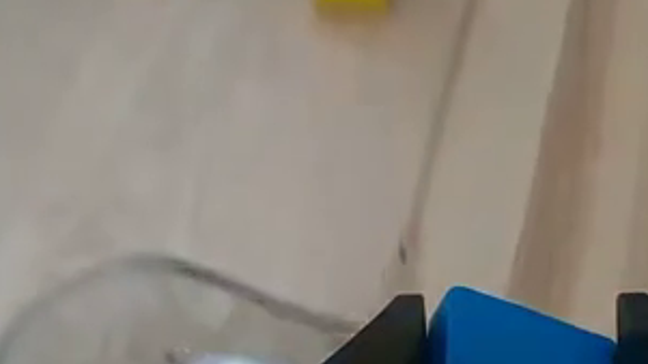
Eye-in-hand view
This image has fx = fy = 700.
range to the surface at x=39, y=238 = 270 millimeters
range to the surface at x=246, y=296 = 267 millimeters
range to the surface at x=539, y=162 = 291 millimeters
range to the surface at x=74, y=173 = 278 millimeters
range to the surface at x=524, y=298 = 272 millimeters
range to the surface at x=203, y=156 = 283 millimeters
